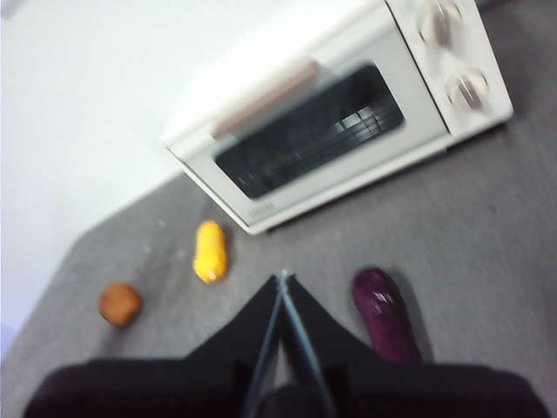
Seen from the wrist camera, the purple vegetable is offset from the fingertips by 8.3 centimetres right.
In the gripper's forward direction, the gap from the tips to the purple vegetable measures 17.1 centimetres.
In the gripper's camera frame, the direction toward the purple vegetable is down.
